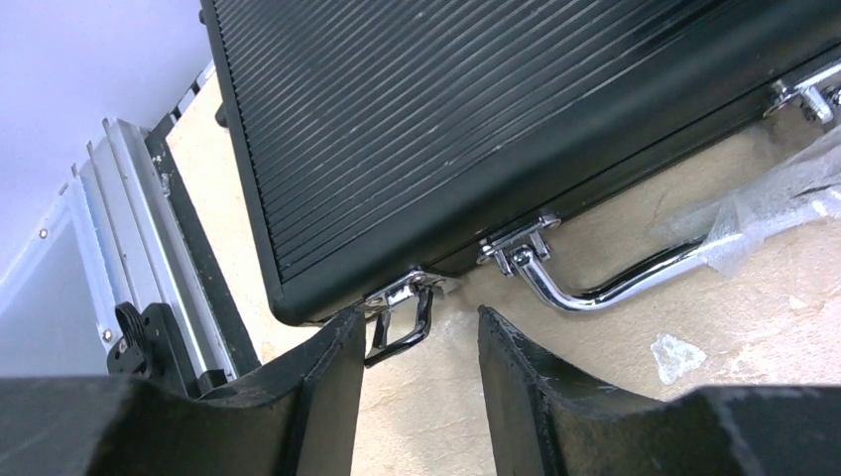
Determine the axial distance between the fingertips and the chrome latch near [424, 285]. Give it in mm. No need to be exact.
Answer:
Around 21 mm.
